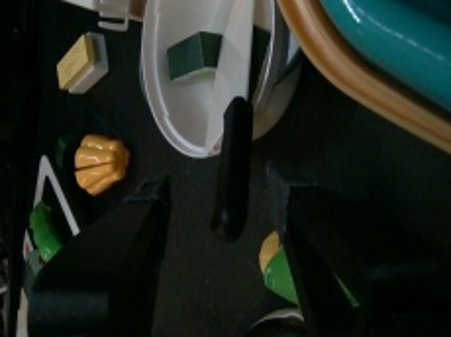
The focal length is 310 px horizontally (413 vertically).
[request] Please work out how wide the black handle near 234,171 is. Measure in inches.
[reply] 0.6 inches
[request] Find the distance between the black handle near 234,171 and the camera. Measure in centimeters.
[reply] 13.4 centimeters
